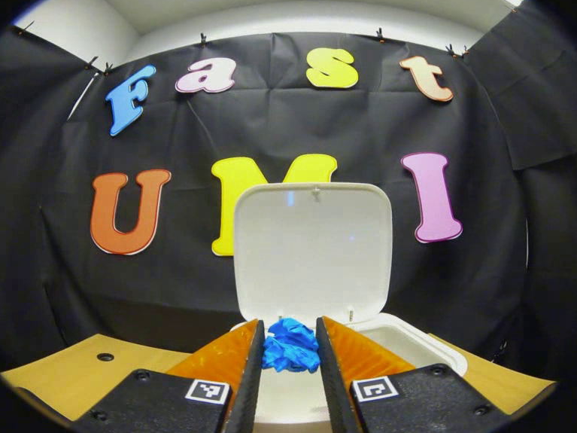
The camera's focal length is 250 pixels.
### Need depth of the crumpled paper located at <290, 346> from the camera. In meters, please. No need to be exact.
0.12 meters.

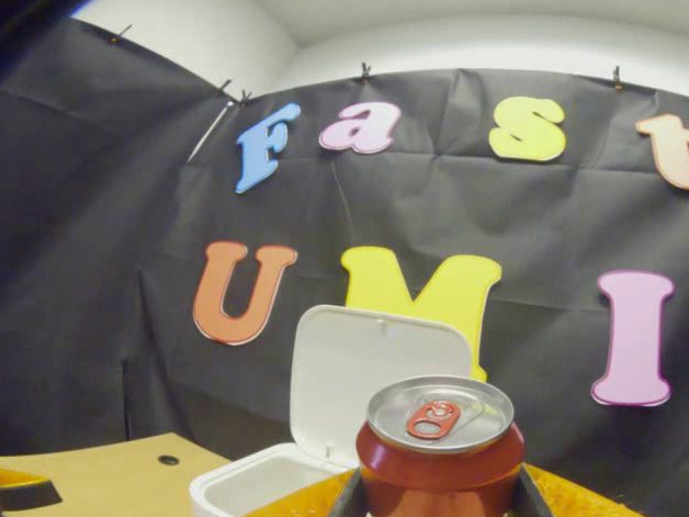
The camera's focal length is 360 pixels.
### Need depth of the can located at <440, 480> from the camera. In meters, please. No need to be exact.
0.09 meters.

